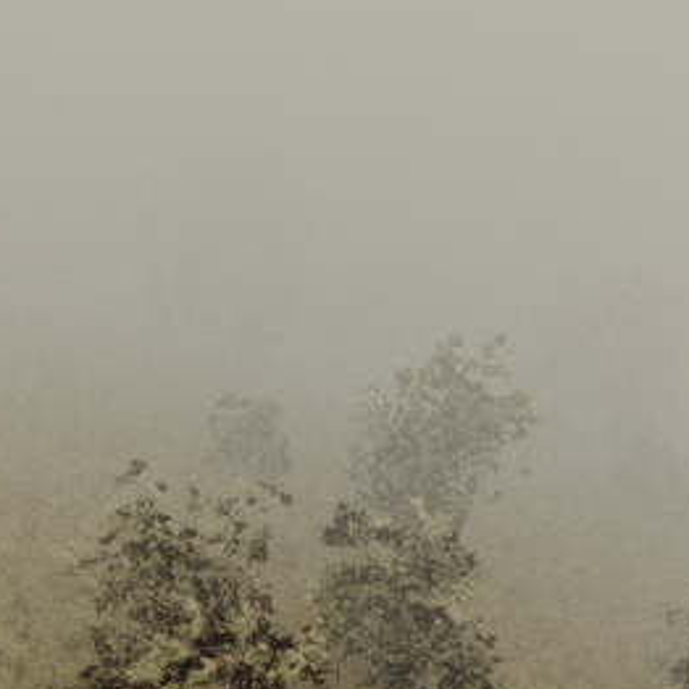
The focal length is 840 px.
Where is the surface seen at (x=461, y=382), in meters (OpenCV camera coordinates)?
(3.12, 1.15, 22.38)

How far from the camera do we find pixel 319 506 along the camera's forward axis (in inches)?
1075

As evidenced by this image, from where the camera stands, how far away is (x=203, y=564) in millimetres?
11939

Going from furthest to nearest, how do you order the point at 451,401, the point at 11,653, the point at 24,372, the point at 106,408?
the point at 24,372 → the point at 106,408 → the point at 451,401 → the point at 11,653

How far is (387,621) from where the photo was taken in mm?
13584

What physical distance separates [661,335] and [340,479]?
102ft

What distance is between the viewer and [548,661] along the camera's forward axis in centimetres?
1809

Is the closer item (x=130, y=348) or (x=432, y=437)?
(x=432, y=437)

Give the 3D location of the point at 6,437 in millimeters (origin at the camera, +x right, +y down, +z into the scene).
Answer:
(-10574, 3072, 26225)

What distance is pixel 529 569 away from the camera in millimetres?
26010

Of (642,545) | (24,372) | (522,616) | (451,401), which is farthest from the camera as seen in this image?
(24,372)

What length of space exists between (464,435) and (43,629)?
12054 mm

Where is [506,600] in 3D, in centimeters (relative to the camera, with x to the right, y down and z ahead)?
(437, 705, 2234)

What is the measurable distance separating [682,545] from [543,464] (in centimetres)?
1805

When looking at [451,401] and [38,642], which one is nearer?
[38,642]

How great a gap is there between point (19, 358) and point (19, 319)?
69.0 ft

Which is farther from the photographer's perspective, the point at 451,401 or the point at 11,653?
the point at 451,401

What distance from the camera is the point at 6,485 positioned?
20.9 metres

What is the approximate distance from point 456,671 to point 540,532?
1967 cm
